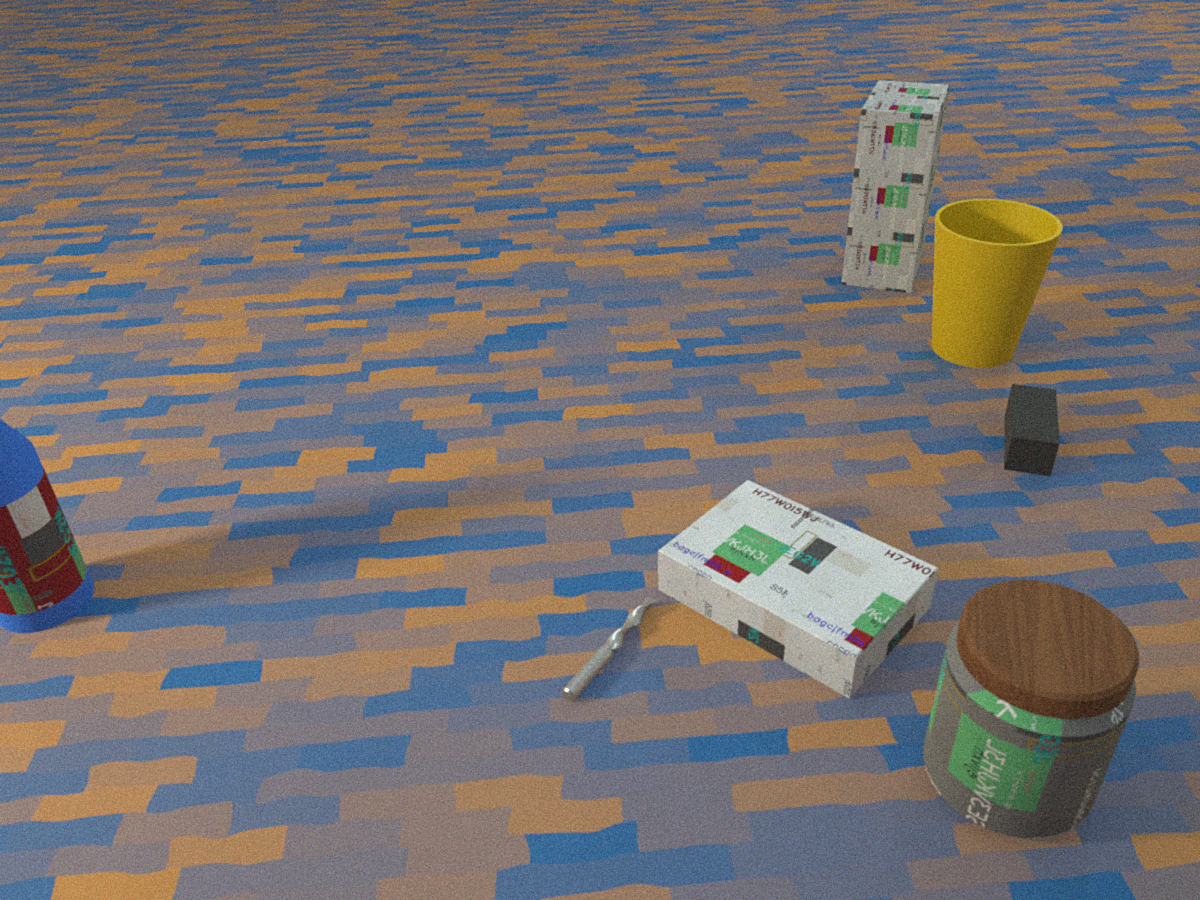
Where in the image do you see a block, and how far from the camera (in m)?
[1031, 430], 0.682 m

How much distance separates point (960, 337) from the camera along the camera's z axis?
792 millimetres

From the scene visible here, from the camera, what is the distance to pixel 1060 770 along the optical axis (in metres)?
0.427

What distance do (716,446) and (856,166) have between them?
312 millimetres

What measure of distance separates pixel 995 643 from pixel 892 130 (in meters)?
0.544

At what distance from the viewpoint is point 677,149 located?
4.132ft

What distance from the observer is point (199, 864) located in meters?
0.465

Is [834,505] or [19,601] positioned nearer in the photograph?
[19,601]

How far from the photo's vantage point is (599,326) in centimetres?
88.3

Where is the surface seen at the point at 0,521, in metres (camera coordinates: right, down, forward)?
(-0.328, 0.039, 0.550)

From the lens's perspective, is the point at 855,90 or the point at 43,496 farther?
the point at 855,90

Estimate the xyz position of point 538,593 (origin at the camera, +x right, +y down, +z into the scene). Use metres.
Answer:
(-0.037, 0.087, 0.607)

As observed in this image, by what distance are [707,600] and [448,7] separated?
1765 millimetres

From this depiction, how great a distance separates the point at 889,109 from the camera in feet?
2.747

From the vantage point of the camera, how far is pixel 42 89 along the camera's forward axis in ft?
5.248

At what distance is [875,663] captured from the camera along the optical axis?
543 mm

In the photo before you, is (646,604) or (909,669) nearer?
(909,669)

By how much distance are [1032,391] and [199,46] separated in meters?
1.642
